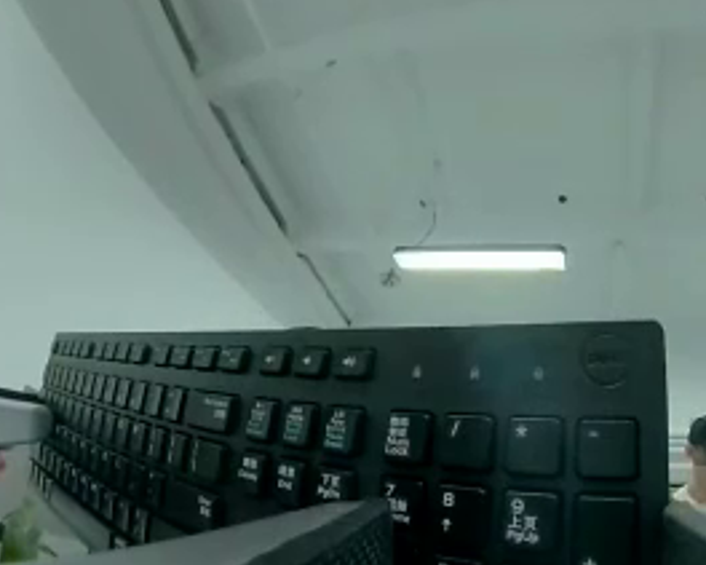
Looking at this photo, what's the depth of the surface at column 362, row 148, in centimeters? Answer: 298.8
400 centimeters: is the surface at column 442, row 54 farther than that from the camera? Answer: No
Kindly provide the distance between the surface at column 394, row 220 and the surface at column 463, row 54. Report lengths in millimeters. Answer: 1515
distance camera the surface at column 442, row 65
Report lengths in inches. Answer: 88.8
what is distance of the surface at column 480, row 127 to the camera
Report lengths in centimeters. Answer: 245.6
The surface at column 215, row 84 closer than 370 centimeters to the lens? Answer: Yes
